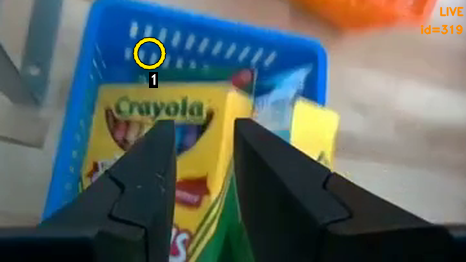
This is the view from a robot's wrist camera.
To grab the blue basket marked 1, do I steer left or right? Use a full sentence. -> To grasp the blue basket marked 1, the jaws have to slide left.
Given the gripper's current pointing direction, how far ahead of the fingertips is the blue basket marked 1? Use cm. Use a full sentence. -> Along the tool axis, the blue basket marked 1 sits beyond the tool tip by 11.1 centimeters.
